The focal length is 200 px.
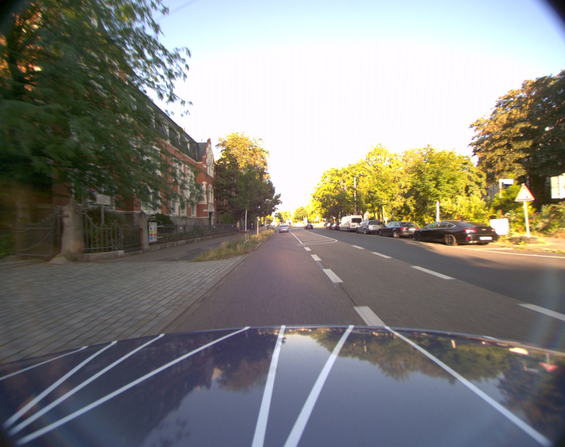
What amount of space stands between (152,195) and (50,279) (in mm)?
4864

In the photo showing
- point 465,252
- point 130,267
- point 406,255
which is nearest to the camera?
point 130,267

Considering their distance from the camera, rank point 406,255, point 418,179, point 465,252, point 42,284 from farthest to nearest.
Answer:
point 418,179 → point 465,252 → point 406,255 → point 42,284

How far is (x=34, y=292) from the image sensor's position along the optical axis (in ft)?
15.5

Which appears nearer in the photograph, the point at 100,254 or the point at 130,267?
the point at 130,267

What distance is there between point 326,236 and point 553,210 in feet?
45.5

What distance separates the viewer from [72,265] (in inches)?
291

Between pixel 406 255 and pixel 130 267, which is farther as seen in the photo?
pixel 406 255

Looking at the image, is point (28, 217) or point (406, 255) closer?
point (406, 255)

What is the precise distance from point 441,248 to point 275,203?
62.7 feet

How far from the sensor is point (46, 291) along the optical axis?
4836 mm

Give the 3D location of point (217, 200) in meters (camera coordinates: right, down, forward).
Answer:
(-12.32, -4.37, 38.64)

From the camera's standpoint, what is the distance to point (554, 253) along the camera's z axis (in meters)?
7.61

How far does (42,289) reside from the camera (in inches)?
196

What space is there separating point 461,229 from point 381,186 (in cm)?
1439

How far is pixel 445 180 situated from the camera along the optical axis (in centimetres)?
1436

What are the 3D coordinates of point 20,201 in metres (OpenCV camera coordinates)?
(-11.32, -0.96, 8.80)

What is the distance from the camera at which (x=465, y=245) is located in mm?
10579

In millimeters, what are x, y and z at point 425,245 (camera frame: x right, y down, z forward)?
(7703, 1195, 10776)

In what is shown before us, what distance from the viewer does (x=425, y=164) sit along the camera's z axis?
14.8 meters

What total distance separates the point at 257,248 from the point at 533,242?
14.2 metres

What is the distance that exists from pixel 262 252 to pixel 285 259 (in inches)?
144

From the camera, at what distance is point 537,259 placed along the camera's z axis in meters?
6.77
